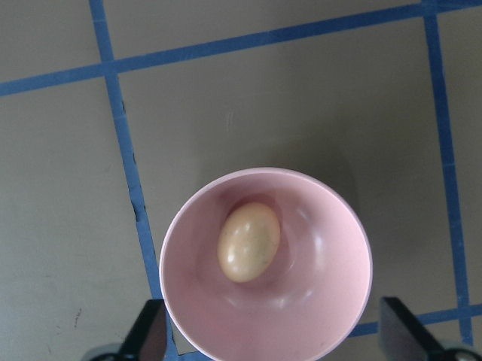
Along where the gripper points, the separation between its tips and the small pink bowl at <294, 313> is 9 cm.
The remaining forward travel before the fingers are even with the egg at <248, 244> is 8 cm.
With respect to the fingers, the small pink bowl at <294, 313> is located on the right.
